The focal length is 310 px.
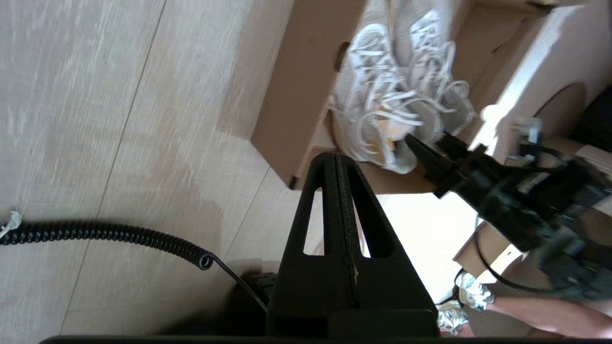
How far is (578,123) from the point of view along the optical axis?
961mm

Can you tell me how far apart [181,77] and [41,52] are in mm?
116

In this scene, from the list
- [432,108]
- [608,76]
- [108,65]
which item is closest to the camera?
[108,65]

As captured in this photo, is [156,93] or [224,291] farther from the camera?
[224,291]

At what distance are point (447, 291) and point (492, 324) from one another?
194mm

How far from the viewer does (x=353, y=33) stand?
0.906 ft

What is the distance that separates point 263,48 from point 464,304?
4.251ft

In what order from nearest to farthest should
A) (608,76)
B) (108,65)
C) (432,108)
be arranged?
(108,65) < (432,108) < (608,76)

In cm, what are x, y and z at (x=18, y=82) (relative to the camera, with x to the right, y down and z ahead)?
(-24.8, -8.2, 26.7)

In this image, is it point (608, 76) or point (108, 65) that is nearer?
point (108, 65)

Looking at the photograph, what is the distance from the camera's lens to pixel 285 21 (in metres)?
0.36

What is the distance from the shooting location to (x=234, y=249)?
51.9 cm

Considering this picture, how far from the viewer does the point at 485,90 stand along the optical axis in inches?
18.62

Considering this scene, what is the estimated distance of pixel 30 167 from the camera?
0.31 m

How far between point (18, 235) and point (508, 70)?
25.27 inches

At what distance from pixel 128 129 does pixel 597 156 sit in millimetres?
1098

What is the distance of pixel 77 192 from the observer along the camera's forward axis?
1.118ft

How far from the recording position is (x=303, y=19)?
34.2 centimetres

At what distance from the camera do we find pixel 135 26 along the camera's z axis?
0.948 ft

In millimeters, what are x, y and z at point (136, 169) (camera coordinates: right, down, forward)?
(-198, -9, 363)

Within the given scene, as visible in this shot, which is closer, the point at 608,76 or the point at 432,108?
the point at 432,108

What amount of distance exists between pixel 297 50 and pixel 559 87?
815 millimetres

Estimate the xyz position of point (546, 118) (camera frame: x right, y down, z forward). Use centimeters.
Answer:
(67.3, -16.4, 85.6)
